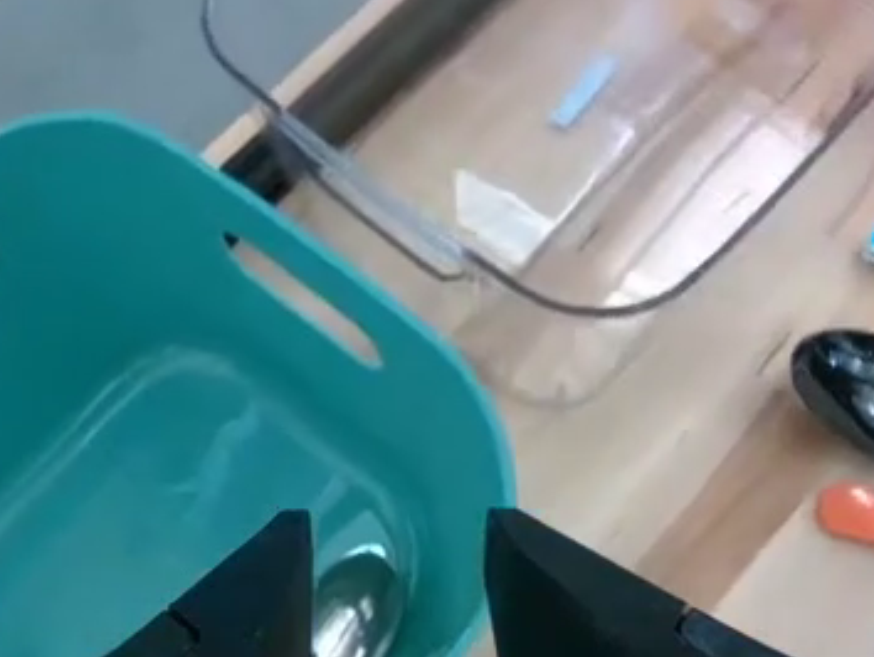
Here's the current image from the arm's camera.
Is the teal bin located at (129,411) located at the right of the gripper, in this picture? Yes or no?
No
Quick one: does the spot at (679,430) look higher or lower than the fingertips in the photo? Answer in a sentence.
The spot at (679,430) is higher in the photo.
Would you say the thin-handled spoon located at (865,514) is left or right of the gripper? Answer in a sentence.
To grasp the thin-handled spoon located at (865,514), the jaws have to slide right.
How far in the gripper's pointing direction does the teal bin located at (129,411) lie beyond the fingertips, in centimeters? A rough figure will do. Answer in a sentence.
Along where the gripper points, the separation between its tips and the teal bin located at (129,411) is 20 centimeters.
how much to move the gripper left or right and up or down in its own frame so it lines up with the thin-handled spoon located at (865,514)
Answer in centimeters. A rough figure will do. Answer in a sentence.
The sideways and vertical offset from the gripper's axis to the thin-handled spoon located at (865,514) is 17 centimeters to the right and 7 centimeters down.
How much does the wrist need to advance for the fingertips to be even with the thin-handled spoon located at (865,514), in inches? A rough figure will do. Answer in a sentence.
Along where the gripper points, the separation between its tips and the thin-handled spoon located at (865,514) is 6 inches.
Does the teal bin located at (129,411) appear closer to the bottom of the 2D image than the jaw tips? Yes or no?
No.
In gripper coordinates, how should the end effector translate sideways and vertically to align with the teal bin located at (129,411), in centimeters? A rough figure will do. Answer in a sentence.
To center the teal bin located at (129,411) on the tool axis, the gripper moves 9 centimeters to the left and 5 centimeters down.
